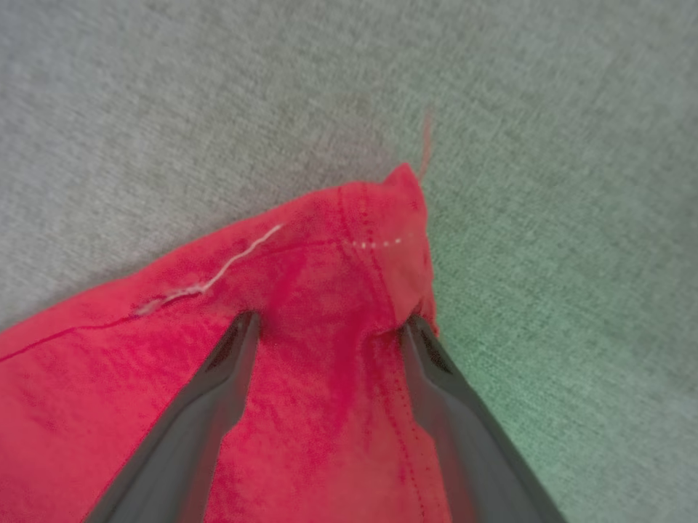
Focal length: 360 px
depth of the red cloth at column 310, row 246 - 9.7 cm.
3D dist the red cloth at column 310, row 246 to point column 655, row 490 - 13.9 cm.
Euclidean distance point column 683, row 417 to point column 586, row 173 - 8.4 cm.
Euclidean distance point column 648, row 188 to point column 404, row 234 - 6.8 cm.
